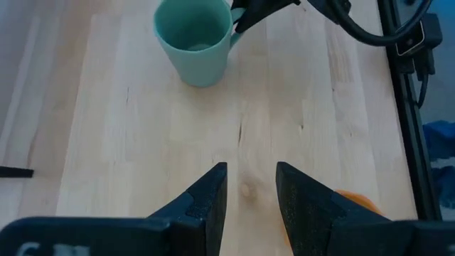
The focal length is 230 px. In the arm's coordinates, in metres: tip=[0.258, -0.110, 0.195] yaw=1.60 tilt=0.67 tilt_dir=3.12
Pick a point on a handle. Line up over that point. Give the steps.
Handle: pixel (237, 11)
Going straight down, the gripper lands at: (231, 193)
Offset right in the image ≈ 0.004 m
Offset up in the image ≈ 0.212 m
Image right, in the arm's axes = (cos(yaw), sin(yaw)) = (cos(1.60), sin(1.60)) = (-0.029, 1.000)
Image up, in the arm's axes = (-sin(yaw), cos(yaw)) = (-1.000, -0.029)
Move = offset right × image right + offset up × image up = 0.004 × (-0.029, 1.000) + 0.212 × (-1.000, -0.029) = (-0.212, -0.002) m
Goal = tip + move = (0.258, -0.110) + (-0.212, -0.002) = (0.046, -0.112) m
Distance to move = √((-0.212)² + (-0.002)²) = 0.212 m
Lined up already (within 0.02 m)? 0.212 ≥ 0.02, so no
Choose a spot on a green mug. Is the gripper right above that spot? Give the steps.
Green mug: pixel (197, 39)
Going straight down, the gripper lands at: (231, 193)
Offset right in the image ≈ -0.051 m
Offset up in the image ≈ 0.222 m
Image right, in the arm's axes = (cos(yaw), sin(yaw)) = (cos(1.60), sin(1.60)) = (-0.029, 1.000)
Image up, in the arm's axes = (-sin(yaw), cos(yaw)) = (-1.000, -0.029)
Move = offset right × image right + offset up × image up = -0.051 × (-0.029, 1.000) + 0.222 × (-1.000, -0.029) = (-0.221, -0.057) m
Goal = tip + move = (0.258, -0.110) + (-0.221, -0.057) = (0.037, -0.167) m
Distance to move = √((-0.221)² + (-0.057)²) = 0.228 m
Lined up (within 0.02 m)? 0.228 ≥ 0.02, so no
